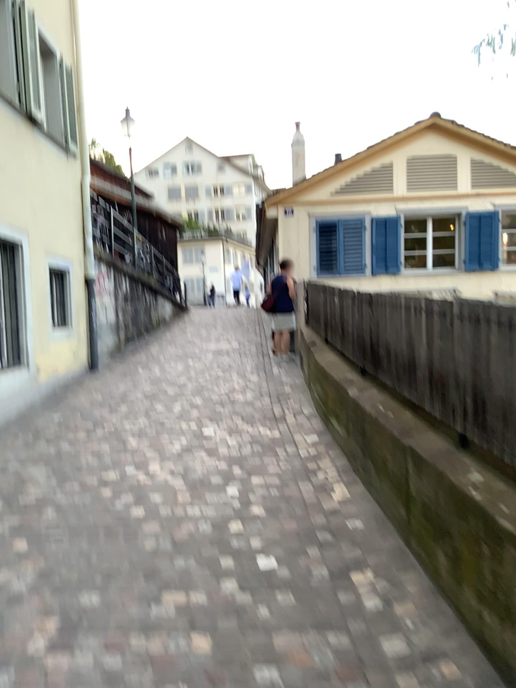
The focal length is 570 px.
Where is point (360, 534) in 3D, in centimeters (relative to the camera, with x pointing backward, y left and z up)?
(-308, -55, -103)

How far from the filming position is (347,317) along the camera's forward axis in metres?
4.55

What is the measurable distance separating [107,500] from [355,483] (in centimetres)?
158

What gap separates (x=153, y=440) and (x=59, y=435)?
0.89 m

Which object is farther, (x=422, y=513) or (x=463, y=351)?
(x=422, y=513)

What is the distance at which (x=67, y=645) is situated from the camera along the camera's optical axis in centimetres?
219

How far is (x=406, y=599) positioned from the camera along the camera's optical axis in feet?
8.11

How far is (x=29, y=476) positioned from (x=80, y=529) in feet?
3.24

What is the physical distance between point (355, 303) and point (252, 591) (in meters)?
2.30

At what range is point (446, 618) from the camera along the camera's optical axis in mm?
2299

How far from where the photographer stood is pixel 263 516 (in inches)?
132

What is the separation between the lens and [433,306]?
2.74 meters

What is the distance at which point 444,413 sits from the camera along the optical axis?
265 centimetres

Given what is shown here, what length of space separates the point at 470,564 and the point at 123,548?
171 centimetres

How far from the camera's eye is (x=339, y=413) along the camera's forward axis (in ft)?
14.4

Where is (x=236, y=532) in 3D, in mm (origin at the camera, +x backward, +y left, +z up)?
(-3145, 116, -1034)

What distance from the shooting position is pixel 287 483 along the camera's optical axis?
382 centimetres

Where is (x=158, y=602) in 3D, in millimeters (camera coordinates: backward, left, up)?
(-2486, 430, -1120)

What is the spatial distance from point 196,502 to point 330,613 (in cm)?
130
